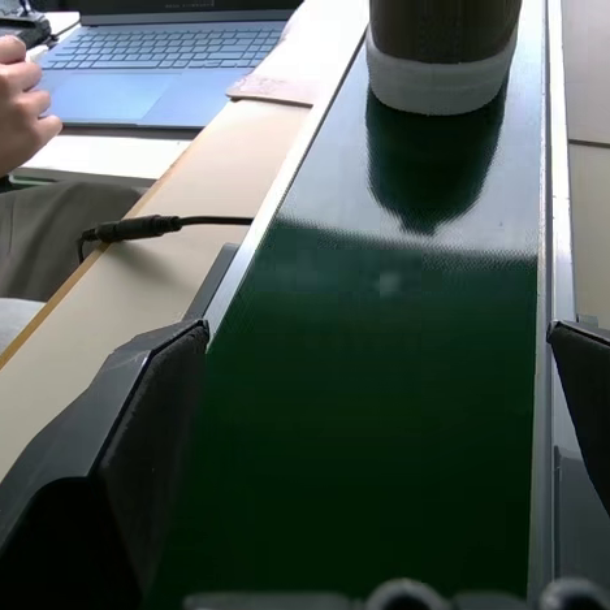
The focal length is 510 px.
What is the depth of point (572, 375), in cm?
9.4
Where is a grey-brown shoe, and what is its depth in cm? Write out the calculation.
Location: (440, 55)
Edge pixels: (368, 57), (511, 57)
Span in pixels = 511 - 368 = 143 px
Physical span ≈ 5.7 cm
Distance = focal length * physical span / span in pixels = 510 * 5.7 / 143 = 20.3 cm
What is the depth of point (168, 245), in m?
0.26
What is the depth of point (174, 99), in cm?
49.7
